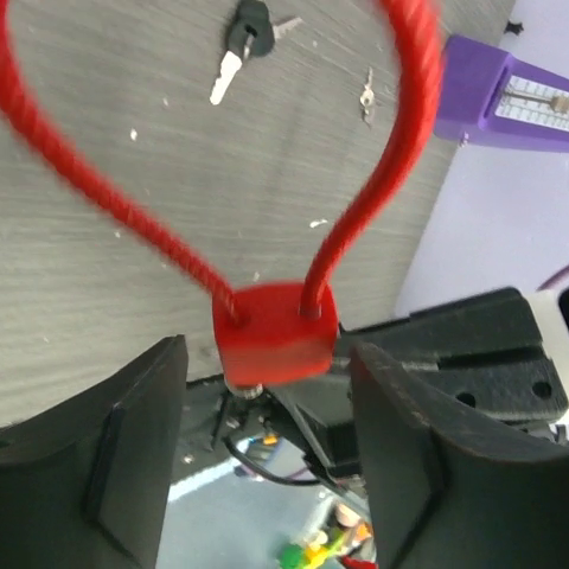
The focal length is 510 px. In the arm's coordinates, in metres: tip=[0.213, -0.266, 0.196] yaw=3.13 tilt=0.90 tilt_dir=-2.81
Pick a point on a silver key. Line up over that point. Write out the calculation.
Silver key: pixel (231, 64)
Where the gripper would land: (264, 348)
Offset right in the image ≈ 0.172 m (measured in the arm's xy plane; from this camera angle, the point appears left of the landing spot)
Offset up in the image ≈ 0.029 m
Image right, in the arm's axes = (cos(yaw), sin(yaw)) = (cos(3.13), sin(3.13)) = (-1.000, 0.012)
Image up, in the arm's axes = (-sin(yaw), cos(yaw)) = (-0.012, -1.000)
Move = offset right · image right + offset up · image up = 0.172 · (-1.000, 0.012) + 0.029 · (-0.012, -1.000) = (-0.172, -0.027) m
Target = tip + move = (0.213, -0.266) + (-0.172, -0.027) = (0.041, -0.293) m
Distance to move = √((-0.172)² + (-0.027)²) = 0.174 m
Already lined up (within 0.02 m)? 0.174 ≥ 0.02, so no
